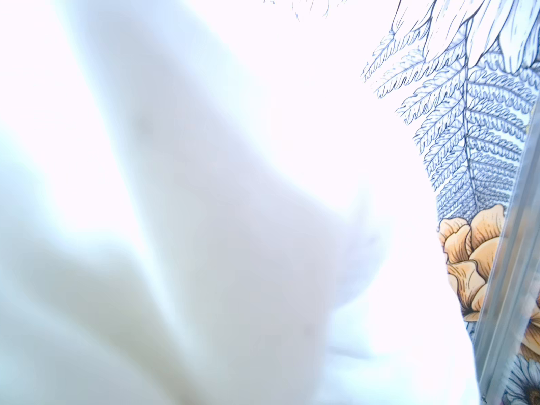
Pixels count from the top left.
Looking at this photo, is the surface at <437, 141> farther from the camera than the surface at <244, 340>? Reply YES or NO.

YES.

Camera-to-surface at <376, 29> range? A rough figure will do.

330 millimeters.

how far is it the surface at <464, 106> to the surface at <244, 340>
A rough figure will do.

411 millimeters.

So how far away from us is the surface at <427, 60> in this picture? A rough figure will do.

336 millimeters.

How far apart are the surface at <496, 350> and the surface at <376, 29> in real space, point to point? A rough figure will do.

543 millimeters.

Which lies at a shorter distance from the camera: the surface at <402, 58> or the surface at <496, 350>?

The surface at <402, 58>.

